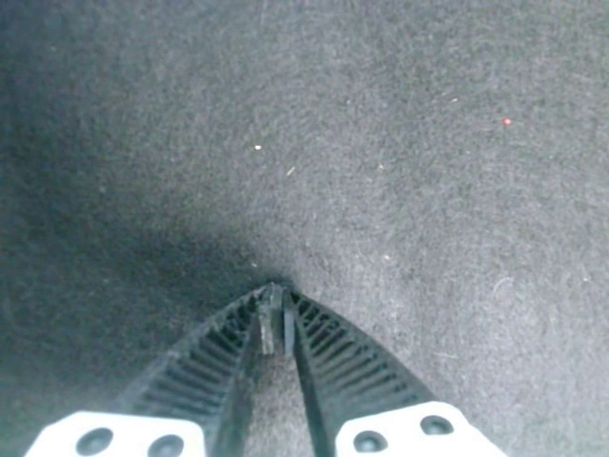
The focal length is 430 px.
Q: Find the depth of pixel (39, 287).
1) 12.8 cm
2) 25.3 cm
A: 1
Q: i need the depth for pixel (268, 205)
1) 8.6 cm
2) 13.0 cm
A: 2
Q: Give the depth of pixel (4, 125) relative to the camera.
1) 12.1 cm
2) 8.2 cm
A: 1
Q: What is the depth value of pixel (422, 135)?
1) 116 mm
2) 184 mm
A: 1
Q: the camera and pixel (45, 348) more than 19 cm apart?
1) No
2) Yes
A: 1
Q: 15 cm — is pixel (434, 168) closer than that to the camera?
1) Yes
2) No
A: 1
